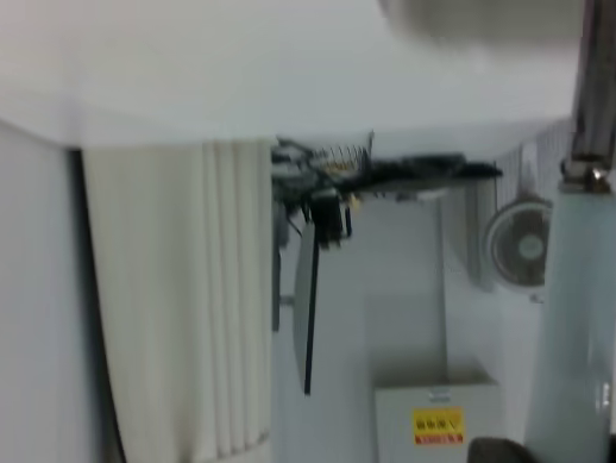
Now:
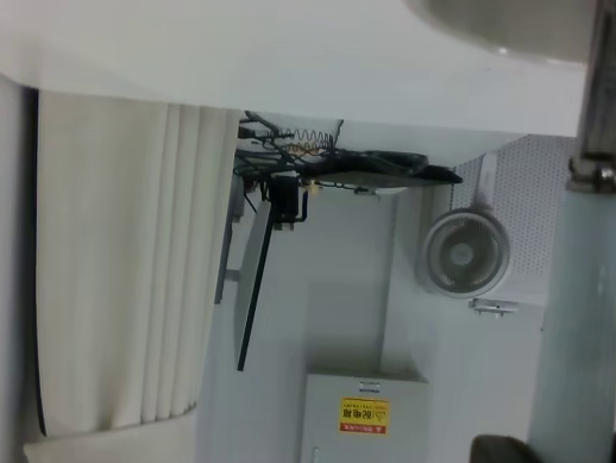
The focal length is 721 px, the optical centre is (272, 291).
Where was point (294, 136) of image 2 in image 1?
[328, 154]
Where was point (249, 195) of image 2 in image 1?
[292, 219]
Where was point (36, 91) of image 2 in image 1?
[79, 151]
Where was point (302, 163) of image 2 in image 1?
[340, 180]
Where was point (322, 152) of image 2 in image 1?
[358, 166]
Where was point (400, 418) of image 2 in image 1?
[476, 422]
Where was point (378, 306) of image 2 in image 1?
[437, 312]
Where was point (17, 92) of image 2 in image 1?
[62, 156]
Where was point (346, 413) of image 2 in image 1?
[420, 425]
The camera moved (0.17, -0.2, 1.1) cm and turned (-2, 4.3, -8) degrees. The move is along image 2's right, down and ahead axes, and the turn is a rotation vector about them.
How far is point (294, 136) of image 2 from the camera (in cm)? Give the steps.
Same point in image 1: (328, 154)
Lens distortion: small
Corrected for the turn = (328, 154) rotated by (2, -4.3, 8) degrees = (294, 134)
Parallax in y = 134 - 136 = -2 px, too small to triangulate
Depth ≈ 142.2 cm
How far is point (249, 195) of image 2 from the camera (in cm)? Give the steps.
Same point in image 1: (292, 219)
Lens distortion: small
Corrected for the turn = (292, 219) rotated by (2, -4.3, 8) degrees = (250, 193)
Parallax in y = 193 - 195 = -2 px, too small to triangulate
Depth ≈ 234.6 cm
